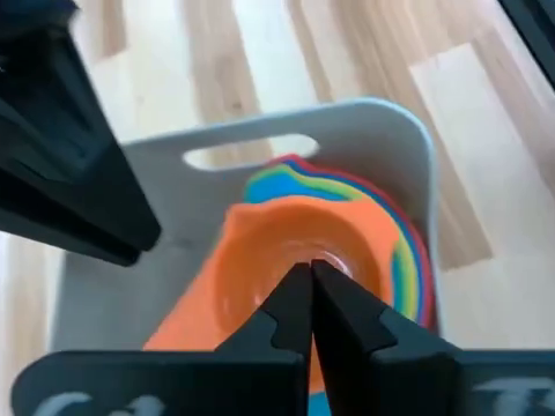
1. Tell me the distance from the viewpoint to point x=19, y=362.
23.8 cm
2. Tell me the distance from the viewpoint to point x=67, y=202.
11.3 cm
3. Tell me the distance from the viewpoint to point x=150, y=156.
15.2 cm
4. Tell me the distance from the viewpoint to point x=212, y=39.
26.1 cm
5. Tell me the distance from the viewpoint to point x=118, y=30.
29.7 cm
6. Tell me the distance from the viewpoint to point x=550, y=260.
16.1 cm
